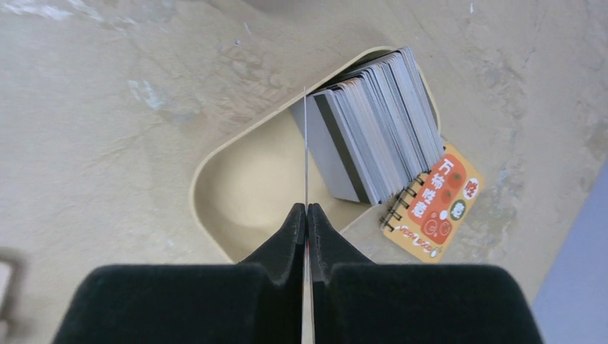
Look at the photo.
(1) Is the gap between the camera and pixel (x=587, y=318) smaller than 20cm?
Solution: No.
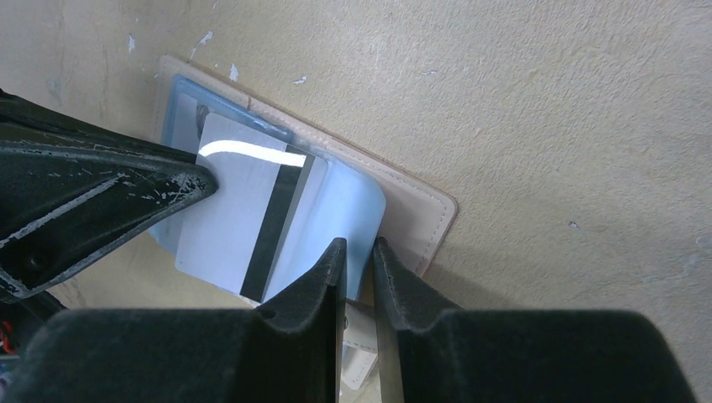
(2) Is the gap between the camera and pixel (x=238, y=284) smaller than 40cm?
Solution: Yes.
